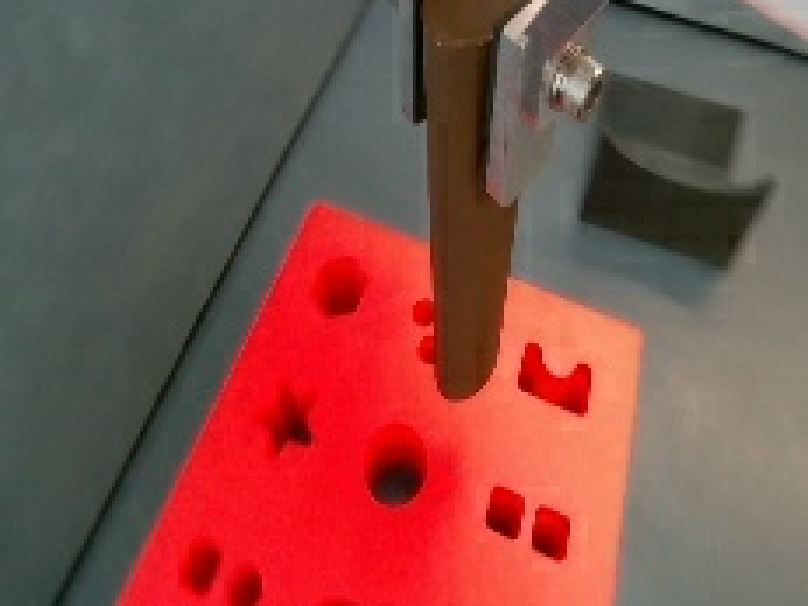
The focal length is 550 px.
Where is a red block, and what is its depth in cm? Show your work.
Location: (288, 523)
Endpoints: (199, 442), (623, 487)
Span in pixels = sqrt((623 - 199)**2 + (487 - 442)**2) = 426 px
Actual span ~ 23.6 cm
Distance = focal length * actual span / span in pixels = 550 * 23.6 / 426 = 30.5 cm
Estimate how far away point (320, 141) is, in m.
0.482
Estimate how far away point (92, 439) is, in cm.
33.2
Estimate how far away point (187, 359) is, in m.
0.383
